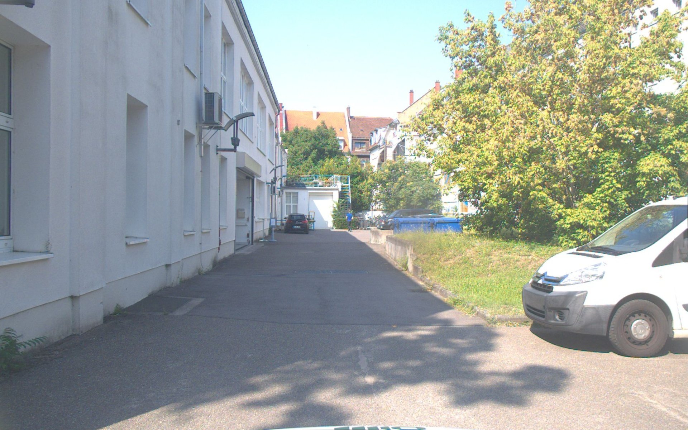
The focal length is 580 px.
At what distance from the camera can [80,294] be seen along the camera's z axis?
7.10 metres

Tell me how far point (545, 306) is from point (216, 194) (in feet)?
39.0

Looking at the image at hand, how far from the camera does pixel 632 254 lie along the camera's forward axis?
6.75 meters

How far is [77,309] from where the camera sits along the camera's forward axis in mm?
7181

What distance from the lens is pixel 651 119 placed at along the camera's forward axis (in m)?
16.0

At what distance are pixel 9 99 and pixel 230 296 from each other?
5.43m

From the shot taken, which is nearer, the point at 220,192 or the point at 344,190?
the point at 220,192

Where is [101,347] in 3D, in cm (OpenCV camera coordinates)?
(-284, 148, 662)

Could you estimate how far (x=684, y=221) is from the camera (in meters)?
6.82

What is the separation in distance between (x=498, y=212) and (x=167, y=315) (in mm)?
10798

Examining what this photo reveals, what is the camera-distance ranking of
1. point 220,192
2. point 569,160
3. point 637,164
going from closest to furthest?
point 637,164
point 569,160
point 220,192

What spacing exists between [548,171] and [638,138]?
292cm

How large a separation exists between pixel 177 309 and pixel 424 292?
17.8ft

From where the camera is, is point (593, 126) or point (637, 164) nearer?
point (637, 164)

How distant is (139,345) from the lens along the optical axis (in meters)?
6.76

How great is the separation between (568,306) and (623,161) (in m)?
9.49

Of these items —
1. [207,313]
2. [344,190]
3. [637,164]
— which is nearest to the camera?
[207,313]

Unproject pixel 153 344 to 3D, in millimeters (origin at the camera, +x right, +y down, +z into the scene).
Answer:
(-2309, 1494, 6804)

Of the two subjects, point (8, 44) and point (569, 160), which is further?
point (569, 160)

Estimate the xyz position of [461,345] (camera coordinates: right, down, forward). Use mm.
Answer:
(1377, 1580, 7124)

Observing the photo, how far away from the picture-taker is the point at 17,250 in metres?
6.47

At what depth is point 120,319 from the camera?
326 inches

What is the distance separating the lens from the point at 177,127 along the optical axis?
12.0 meters
